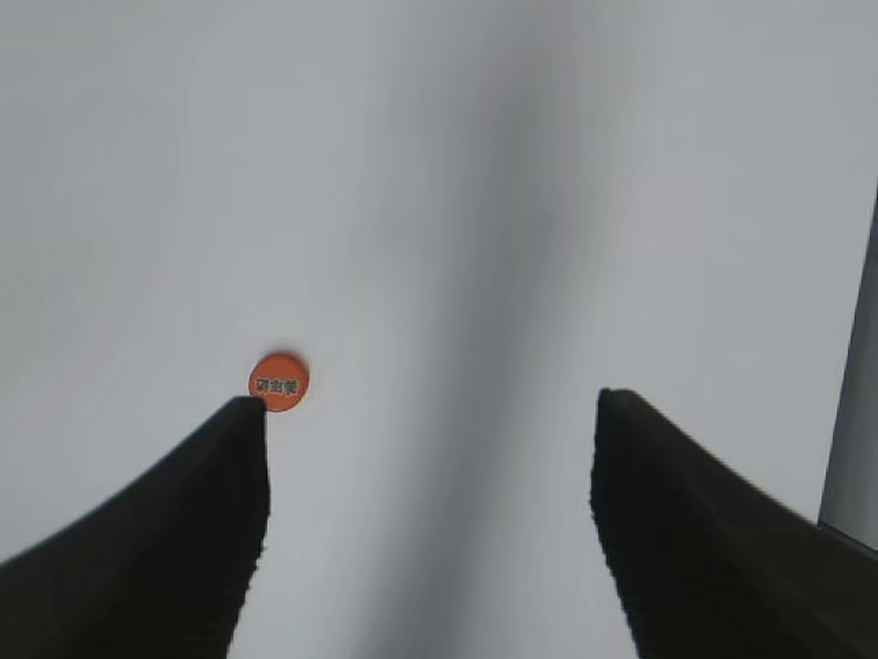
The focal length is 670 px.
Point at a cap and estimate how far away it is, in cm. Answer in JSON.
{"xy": [279, 382], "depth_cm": 35.6}
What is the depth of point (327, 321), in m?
0.361
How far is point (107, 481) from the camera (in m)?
0.359
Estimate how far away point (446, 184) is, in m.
0.359
